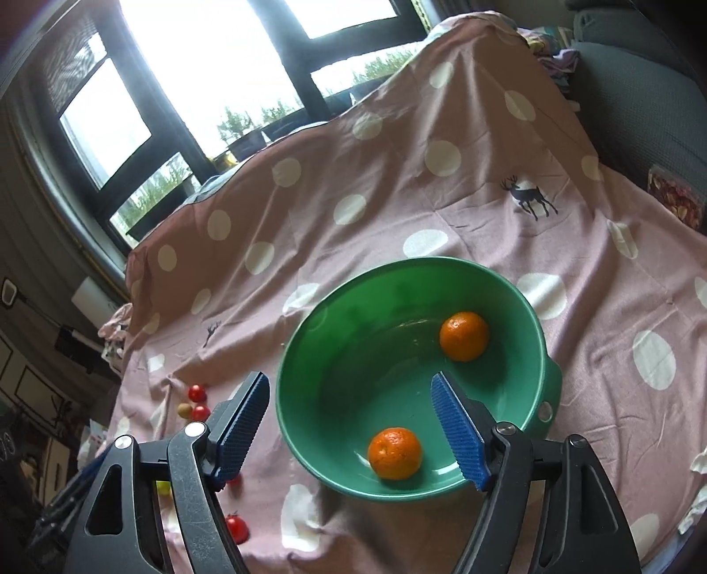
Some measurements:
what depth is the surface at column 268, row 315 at Around 41.1 cm.
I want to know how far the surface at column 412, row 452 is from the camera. Around 17.5 cm.
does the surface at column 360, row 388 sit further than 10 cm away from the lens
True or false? True.
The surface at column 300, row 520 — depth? Around 16.5 cm.
